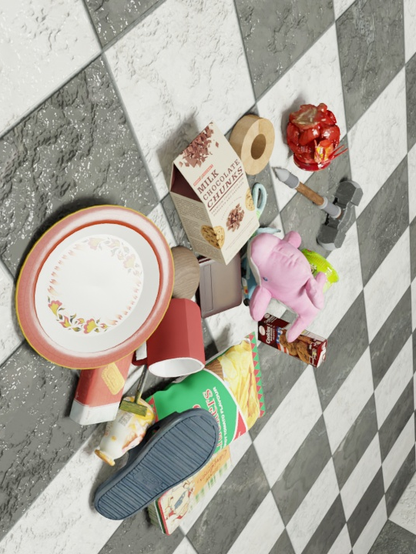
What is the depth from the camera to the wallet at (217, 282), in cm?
121.0
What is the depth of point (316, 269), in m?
1.37
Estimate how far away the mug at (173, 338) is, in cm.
108.3
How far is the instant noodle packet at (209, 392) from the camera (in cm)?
127.2
